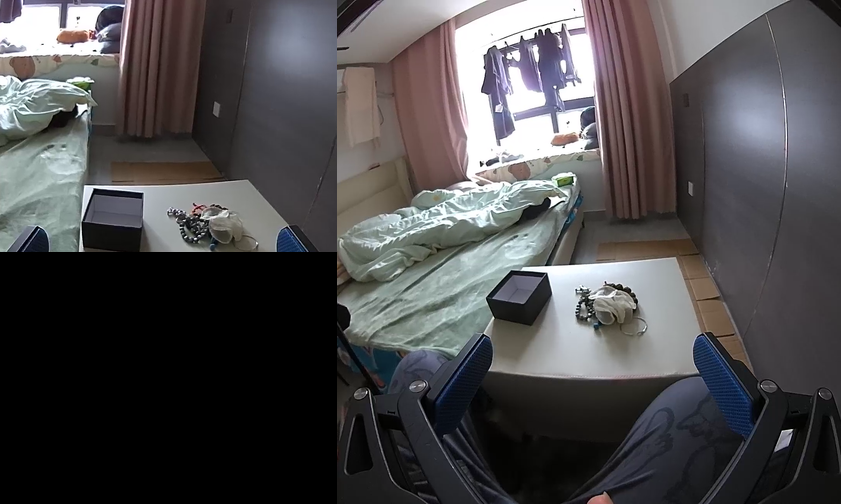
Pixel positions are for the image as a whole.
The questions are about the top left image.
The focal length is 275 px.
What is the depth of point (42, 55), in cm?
184.2
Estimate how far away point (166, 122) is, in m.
2.141
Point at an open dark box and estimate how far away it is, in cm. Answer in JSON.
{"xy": [112, 219], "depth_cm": 46.8}
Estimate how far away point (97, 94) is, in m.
2.029
